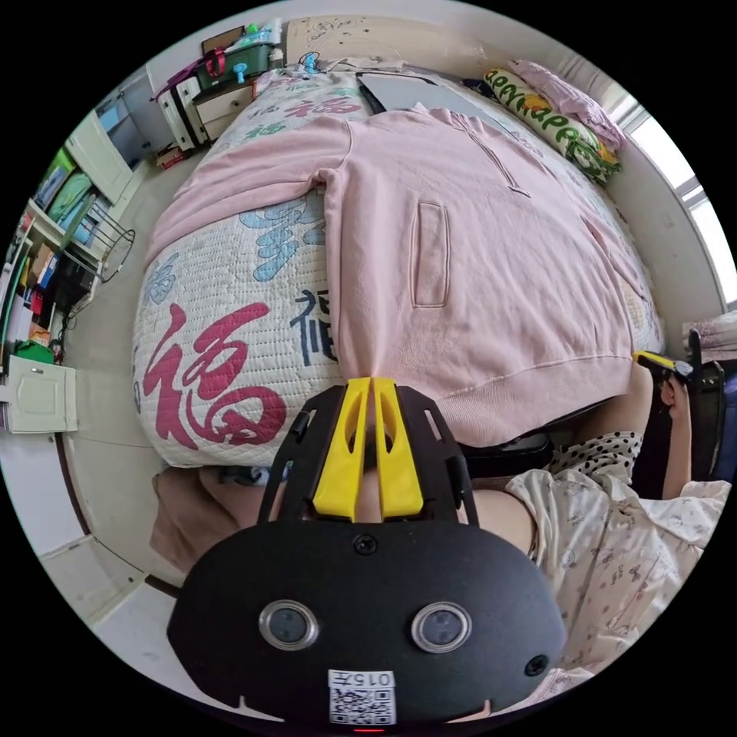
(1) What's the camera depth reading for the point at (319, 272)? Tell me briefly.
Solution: Close to 26.3 centimetres.
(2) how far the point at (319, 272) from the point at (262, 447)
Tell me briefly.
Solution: Close to 25.2 centimetres.
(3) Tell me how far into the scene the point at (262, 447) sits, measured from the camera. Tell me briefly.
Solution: 26.9 centimetres, roughly.
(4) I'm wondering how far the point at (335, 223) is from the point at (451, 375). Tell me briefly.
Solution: approx 26.1 centimetres
